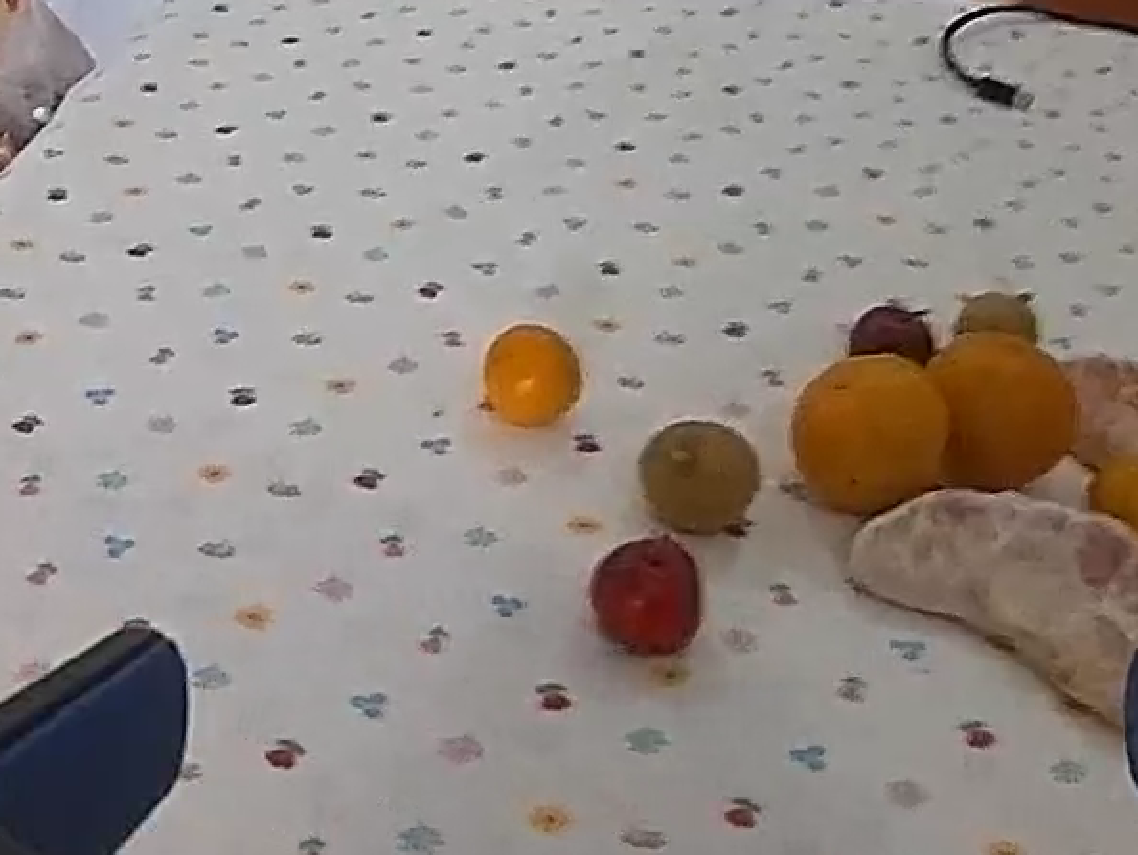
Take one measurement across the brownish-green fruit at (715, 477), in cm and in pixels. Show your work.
Real size ≈ 2.8 cm
Edges: (640, 477), (759, 477)
Size in pixels = 759 - 640 = 119 px
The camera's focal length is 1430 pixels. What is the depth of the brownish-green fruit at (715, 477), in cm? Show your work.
Distance from the camera = focal length · real size / size in pixels = 1430 · 2.8 / 119 = 33.6 cm
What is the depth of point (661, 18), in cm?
62.9
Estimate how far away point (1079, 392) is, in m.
0.387
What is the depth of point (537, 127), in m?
0.519
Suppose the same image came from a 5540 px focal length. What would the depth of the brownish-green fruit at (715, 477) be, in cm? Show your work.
Distance from the camera = focal length · real size / size in pixels = 5540 · 2.8 / 119 = 130.4 cm
